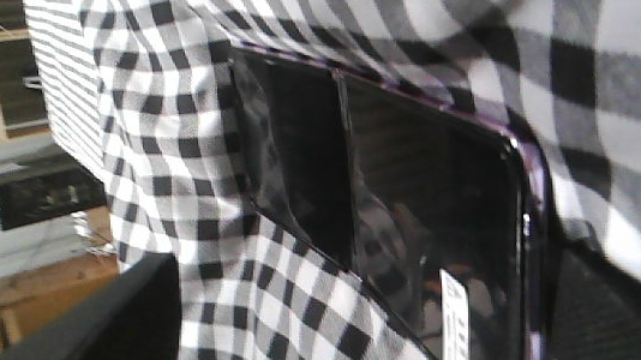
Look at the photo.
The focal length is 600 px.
<question>From the wrist camera view, how far is the phone @ x=419, y=235 from the fingertips?</question>
<answer>Approx. 38 mm</answer>
